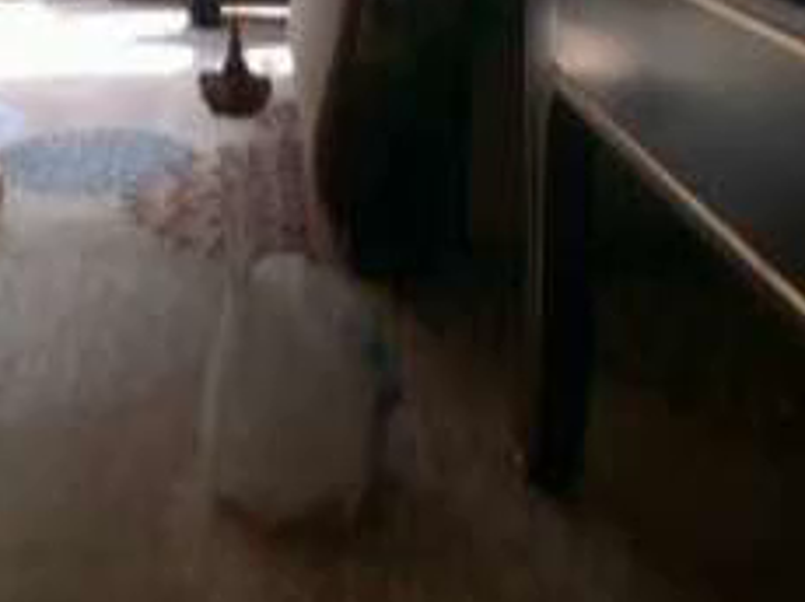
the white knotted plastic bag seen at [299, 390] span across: 17 centimetres
